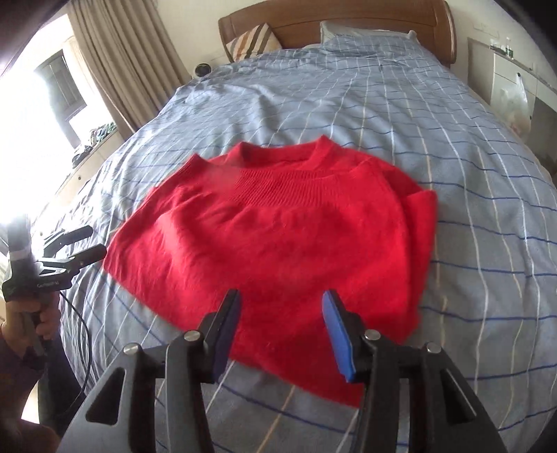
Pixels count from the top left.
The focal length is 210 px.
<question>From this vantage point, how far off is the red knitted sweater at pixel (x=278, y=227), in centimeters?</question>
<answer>19.6</answer>
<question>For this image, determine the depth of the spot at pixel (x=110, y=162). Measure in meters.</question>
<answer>0.612</answer>
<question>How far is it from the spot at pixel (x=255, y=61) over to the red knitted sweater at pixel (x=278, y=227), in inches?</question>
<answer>49.2</answer>
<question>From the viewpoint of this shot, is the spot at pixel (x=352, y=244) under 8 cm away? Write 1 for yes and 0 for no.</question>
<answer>0</answer>
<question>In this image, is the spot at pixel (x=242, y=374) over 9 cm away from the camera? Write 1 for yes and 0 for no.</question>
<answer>1</answer>
